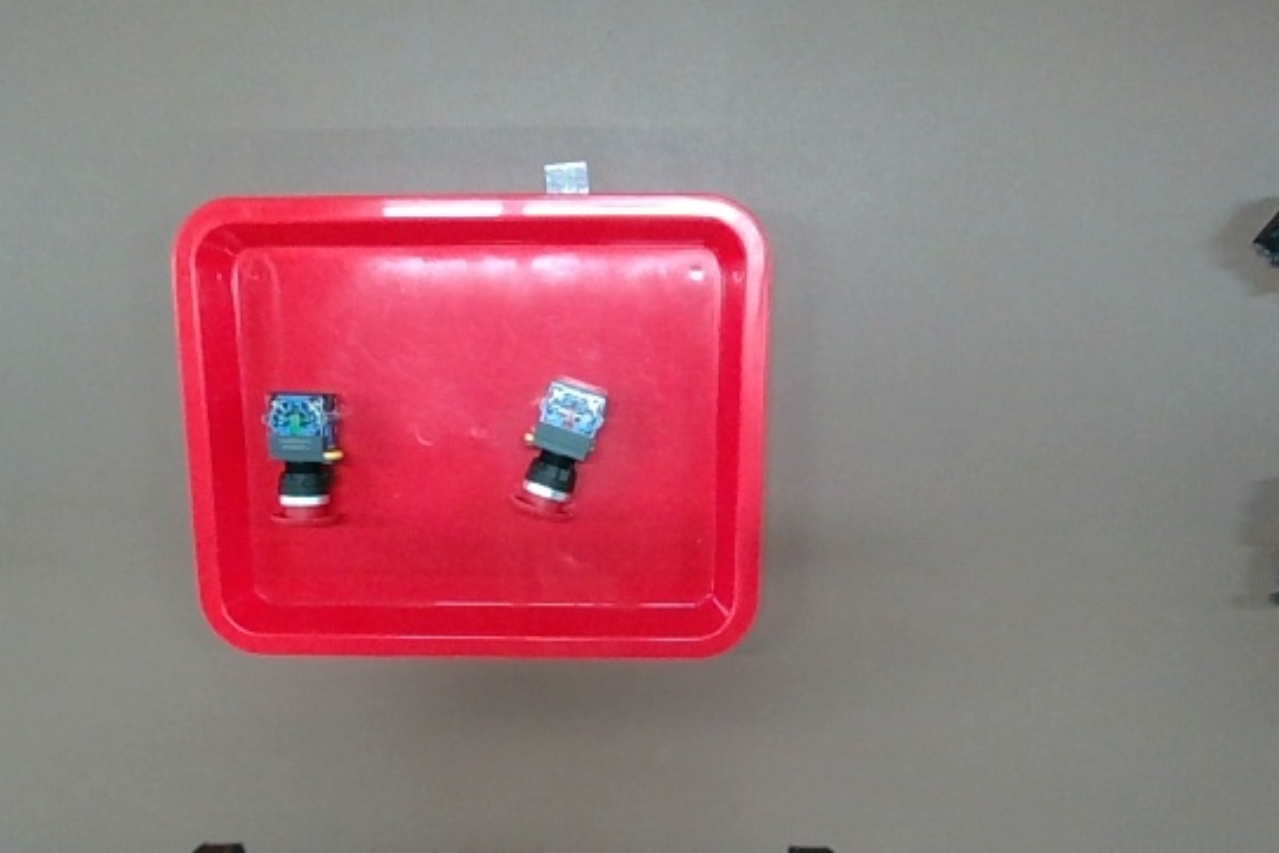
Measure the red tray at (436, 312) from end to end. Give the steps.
True span: about 32.8 cm
Endpoints: (187, 426), (761, 426)
Span in pixels = 761 - 187 = 574 px
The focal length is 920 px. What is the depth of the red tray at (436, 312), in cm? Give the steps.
Depth = focal length * true span / span in pixels = 920 * 32.8 / 574 = 52.6 cm
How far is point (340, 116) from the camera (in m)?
0.513
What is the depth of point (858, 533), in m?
0.554
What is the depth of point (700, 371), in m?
0.536
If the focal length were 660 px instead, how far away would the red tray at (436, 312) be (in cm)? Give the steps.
Depth = focal length * true span / span in pixels = 660 * 32.8 / 574 = 37.7 cm
